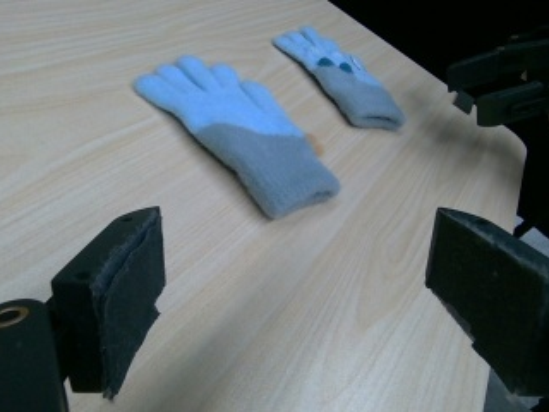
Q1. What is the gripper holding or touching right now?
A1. Nothing, it's empty.

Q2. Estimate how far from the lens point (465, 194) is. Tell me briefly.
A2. Close to 11.7 in.

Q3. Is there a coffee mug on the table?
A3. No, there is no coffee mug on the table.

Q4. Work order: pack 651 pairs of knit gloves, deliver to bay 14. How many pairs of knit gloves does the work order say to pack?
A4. 651 pairs

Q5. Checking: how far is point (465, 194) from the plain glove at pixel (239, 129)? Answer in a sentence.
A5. It comes to 7.6 in.

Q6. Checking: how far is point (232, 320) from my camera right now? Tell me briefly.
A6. About 6.2 in from the camera.

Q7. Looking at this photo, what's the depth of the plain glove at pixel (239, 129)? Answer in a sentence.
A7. The plain glove at pixel (239, 129) sits about 8.5 in away.

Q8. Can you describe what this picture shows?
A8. Two blue and grey knit gloves lie on a light wood-grain table, with dark gripper jaws at the edges of the view.

